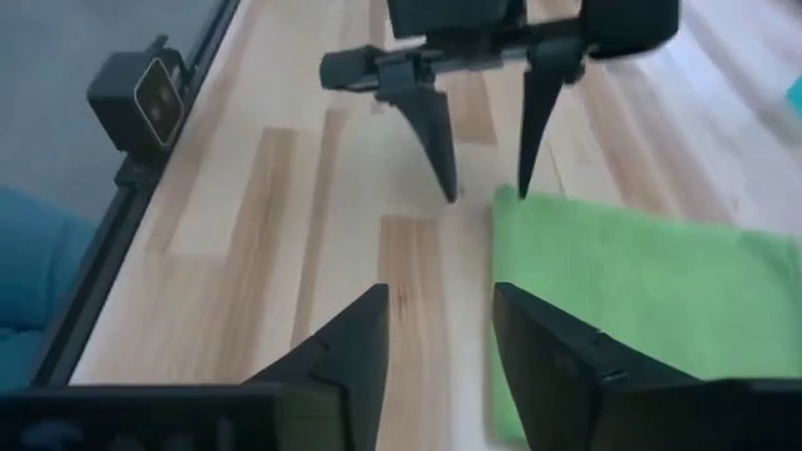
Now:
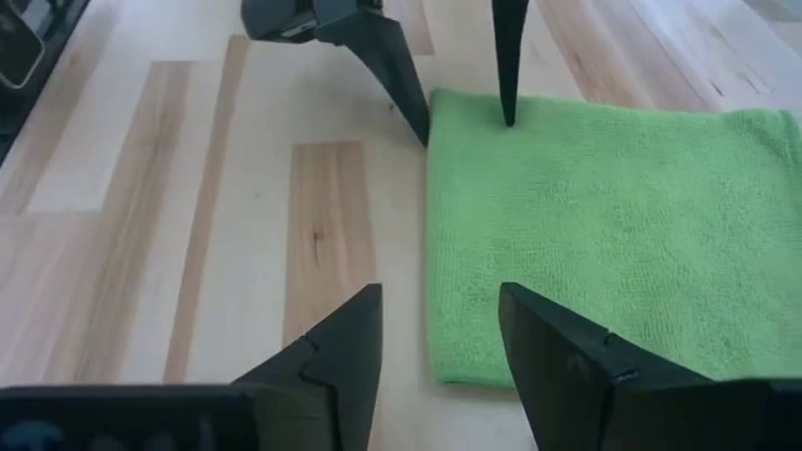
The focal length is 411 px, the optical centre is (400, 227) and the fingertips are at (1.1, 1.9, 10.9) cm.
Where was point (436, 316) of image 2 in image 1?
[499, 378]
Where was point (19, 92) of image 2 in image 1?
[164, 149]
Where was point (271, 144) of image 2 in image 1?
[362, 213]
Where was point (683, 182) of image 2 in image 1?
[702, 287]
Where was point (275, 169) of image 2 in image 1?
[366, 236]
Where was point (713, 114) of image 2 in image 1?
[728, 229]
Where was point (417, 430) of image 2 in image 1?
out of view
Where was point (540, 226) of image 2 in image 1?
[587, 308]
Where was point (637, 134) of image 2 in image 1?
[662, 239]
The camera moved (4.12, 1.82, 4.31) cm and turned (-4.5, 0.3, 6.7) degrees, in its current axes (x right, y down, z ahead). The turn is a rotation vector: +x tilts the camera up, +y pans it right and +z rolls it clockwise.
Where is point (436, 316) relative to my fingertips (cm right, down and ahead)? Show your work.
Match in image 1: (499, 378)
Lens distortion: small
Corrected for the turn = (499, 378) rotated by (4.5, -0.3, -6.7) degrees = (509, 330)
Shift in x = 509 - 436 = 73 px
Pixels from centre = 509 - 400 = 109 px
Depth = (focal length * move right - pixels from centre * move ahead) / shift = (411 * 4.12 - 109 * 4.31) / 73 = (1693.32 - 469.79) / 73 = 1223.53 / 73 = 16.8 cm
Right of the camera = (x - centre x) * depth / focal length = (436 - 400) * 16.8 / 411 = 1.5 cm
Down from the camera = (y - centre y) * depth / focal length = (316 - 227) * 16.8 / 411 = 3.6 cm
From the fingertips = (right, down, depth) - fingertips = (1.5, 3.6, 16.8) - (1.1, 1.9, 10.9) = (0.4, 1.7, 5.9) cm
If I closed now, would that point be between the fingertips? no
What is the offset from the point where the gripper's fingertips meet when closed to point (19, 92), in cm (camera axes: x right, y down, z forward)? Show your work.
Match in image 1: (164, 149)
Lens distortion: small
Corrected for the turn = (164, 149) rotated by (4.5, -0.3, -6.7) degrees = (148, 144)
Shift in x = 148 - 19 = 129 px
Pixels from centre = 148 - 400 = -252 px
Depth = (focal length * move right - pixels from centre * move ahead) / shift = (411 * 4.12 - (-252) * 4.31) / 129 = (1693.32 - (-1086.12)) / 129 = 2779.44 / 129 = 21.5 cm
Right of the camera ~ -20.2 cm
Down from the camera ~ -7.2 cm
From the fingertips = (right, down, depth) - fingertips = (-20.2, -7.2, 21.5) - (1.1, 1.9, 10.9) = (-21.3, -9.1, 10.6) cm
If I closed now, would that point be between the fingertips? no
